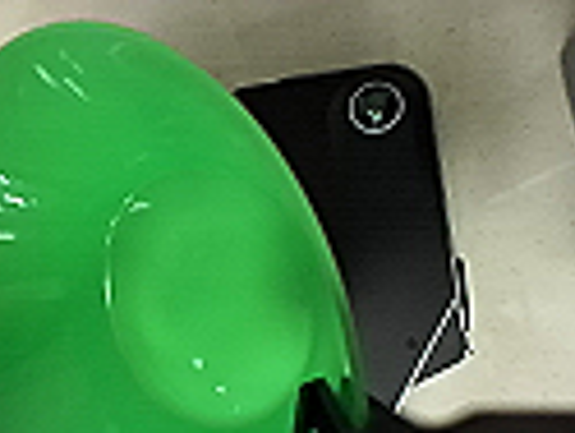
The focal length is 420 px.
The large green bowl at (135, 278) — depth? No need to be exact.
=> Approximately 0.18 m.
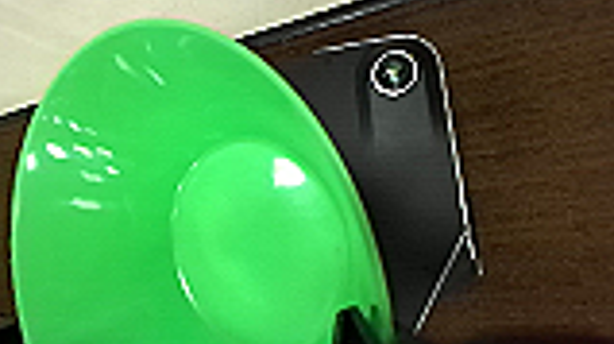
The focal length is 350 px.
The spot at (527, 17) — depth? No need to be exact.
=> Approximately 0.59 m.
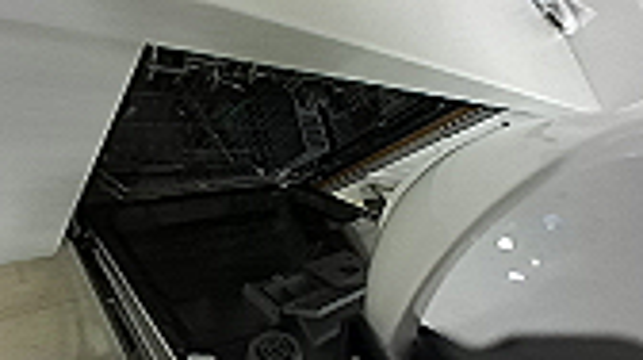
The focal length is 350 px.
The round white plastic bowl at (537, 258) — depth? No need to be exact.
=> Approximately 0.18 m.
